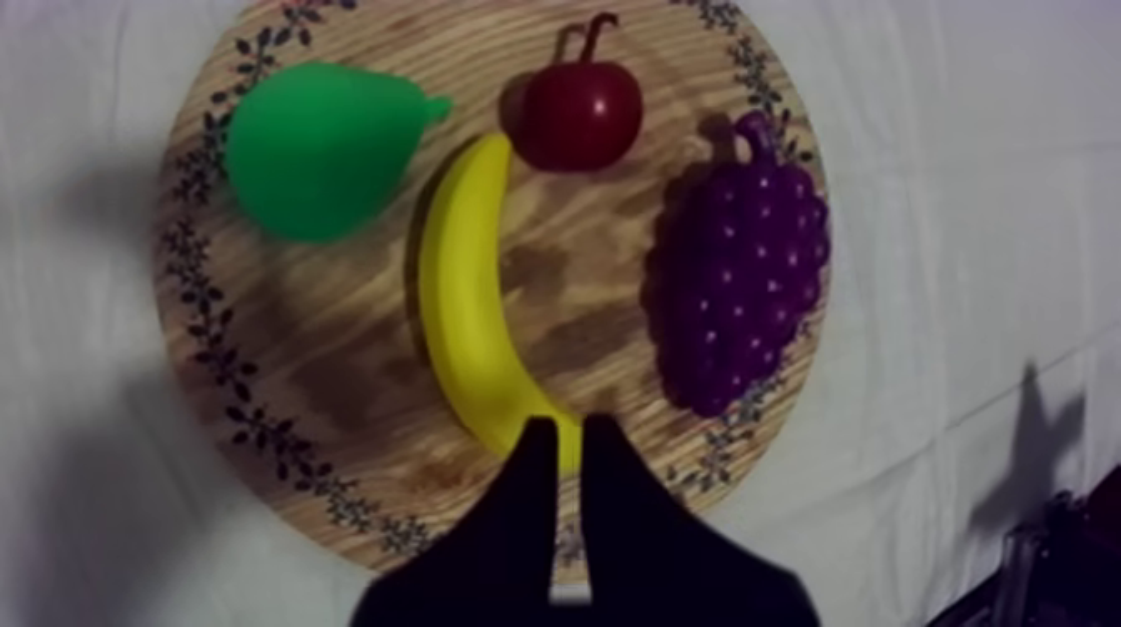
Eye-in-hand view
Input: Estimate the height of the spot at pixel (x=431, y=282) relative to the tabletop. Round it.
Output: approximately 0.03 metres
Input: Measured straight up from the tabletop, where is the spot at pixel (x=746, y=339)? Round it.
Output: approximately 0.05 metres
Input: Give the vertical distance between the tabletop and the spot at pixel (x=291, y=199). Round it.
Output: approximately 0.06 metres
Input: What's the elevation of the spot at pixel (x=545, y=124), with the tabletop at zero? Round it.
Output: approximately 0.04 metres
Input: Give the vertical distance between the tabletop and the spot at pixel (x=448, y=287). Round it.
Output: approximately 0.04 metres
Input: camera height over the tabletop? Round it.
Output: approximately 0.29 metres
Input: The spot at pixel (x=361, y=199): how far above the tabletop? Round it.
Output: approximately 0.05 metres
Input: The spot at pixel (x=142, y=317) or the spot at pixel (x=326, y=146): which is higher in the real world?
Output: the spot at pixel (x=326, y=146)
